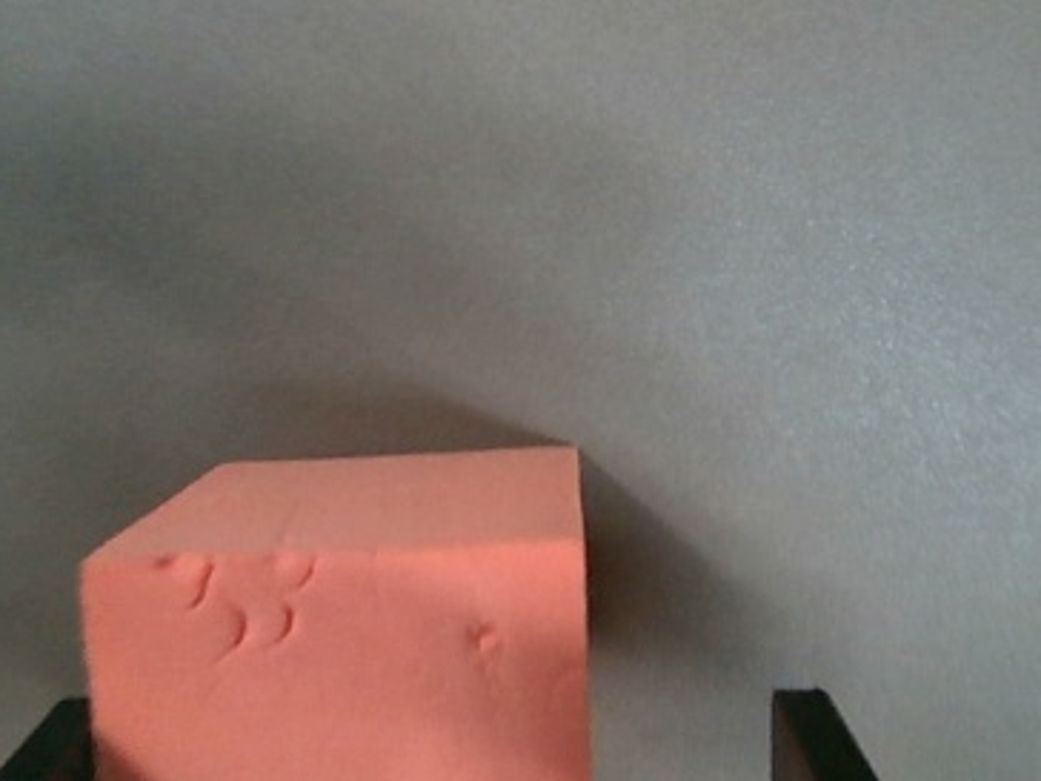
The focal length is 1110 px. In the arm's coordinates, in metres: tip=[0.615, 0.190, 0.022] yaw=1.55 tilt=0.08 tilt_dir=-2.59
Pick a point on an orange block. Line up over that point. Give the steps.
Orange block: at (350, 728)
Where the gripper would land: (448, 708)
Offset right in the picture ≈ -0.008 m
Offset up in the picture ≈ 0.012 m
Picture right, in the arm's axes = (cos(yaw), sin(yaw)) = (cos(1.55), sin(1.55)) = (0.021, 1.000)
Picture up, in the arm's axes = (-sin(yaw), cos(yaw)) = (-1.000, 0.021)
Move = offset right · picture right + offset up · picture up = -0.008 · (0.021, 1.000) + 0.012 · (-1.000, 0.021) = (-0.012, -0.008) m
New position = tip + move = (0.615, 0.190) + (-0.012, -0.008) = (0.603, 0.182) m
Distance to move = √((-0.012)² + (-0.008)²) = 0.014 m
Lined up before the move (within 0.02 m)? 0.014 < 0.02, so yes
